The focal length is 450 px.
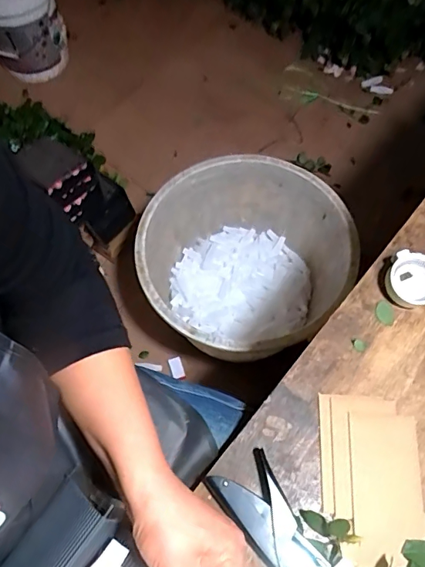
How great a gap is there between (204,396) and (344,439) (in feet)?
0.611

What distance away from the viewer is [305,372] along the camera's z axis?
554mm

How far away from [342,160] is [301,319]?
80.4 centimetres

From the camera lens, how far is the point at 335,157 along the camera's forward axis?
1.849 m

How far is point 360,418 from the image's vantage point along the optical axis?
1.717 feet

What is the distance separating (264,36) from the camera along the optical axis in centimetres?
213.7

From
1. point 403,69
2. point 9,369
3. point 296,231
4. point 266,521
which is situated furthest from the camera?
point 403,69

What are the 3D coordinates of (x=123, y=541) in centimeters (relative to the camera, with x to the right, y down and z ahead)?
(-7.4, 21.6, 35.1)

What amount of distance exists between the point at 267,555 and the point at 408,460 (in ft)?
0.637

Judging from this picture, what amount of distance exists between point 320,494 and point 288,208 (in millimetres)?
897

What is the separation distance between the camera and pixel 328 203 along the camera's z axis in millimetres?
1156

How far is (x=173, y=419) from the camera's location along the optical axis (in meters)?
0.542

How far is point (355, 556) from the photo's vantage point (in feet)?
1.469

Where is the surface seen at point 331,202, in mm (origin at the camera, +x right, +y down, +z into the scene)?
(294, -191, 1151)

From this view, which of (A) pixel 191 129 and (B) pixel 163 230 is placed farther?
(A) pixel 191 129

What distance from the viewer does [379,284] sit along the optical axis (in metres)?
0.607

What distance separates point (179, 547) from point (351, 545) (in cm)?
24.8

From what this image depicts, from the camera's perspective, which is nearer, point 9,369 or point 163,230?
point 9,369

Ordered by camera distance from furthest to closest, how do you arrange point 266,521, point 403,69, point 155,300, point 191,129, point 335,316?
point 191,129
point 403,69
point 155,300
point 335,316
point 266,521

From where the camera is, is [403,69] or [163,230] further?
[403,69]

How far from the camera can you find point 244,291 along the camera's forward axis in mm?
1359

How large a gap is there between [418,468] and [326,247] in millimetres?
810

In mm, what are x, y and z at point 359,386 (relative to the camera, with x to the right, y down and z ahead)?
(181, 129, 543)
